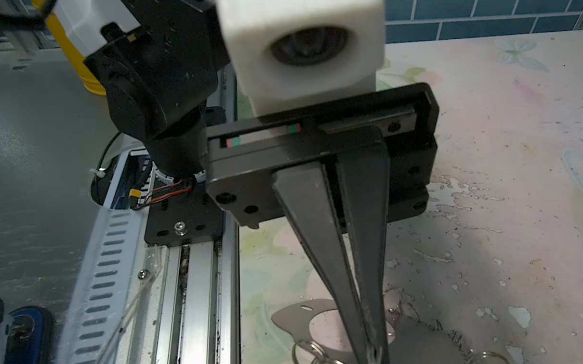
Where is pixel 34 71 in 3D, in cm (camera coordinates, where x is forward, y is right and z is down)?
(58.4, -35.1, -14.0)

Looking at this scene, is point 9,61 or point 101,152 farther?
point 9,61

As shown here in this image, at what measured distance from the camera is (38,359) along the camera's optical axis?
287 mm

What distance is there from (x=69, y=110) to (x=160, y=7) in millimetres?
375

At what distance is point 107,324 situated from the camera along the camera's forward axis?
0.308 m

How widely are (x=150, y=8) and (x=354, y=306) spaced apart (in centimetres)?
19.0

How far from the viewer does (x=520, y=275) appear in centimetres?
27.5

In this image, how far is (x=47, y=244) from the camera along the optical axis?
0.374m

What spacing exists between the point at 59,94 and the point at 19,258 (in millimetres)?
257

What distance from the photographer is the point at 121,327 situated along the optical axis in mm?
304

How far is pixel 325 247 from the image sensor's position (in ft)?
0.390

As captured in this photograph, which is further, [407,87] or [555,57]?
[555,57]

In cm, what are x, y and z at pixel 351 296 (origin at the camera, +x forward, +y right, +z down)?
(11.2, 2.2, 3.9)

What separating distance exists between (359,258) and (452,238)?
24.6cm

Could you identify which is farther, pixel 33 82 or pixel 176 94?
pixel 33 82

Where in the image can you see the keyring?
[425, 359]

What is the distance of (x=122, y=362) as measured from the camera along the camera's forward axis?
0.285 meters

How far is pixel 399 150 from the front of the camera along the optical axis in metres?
0.147
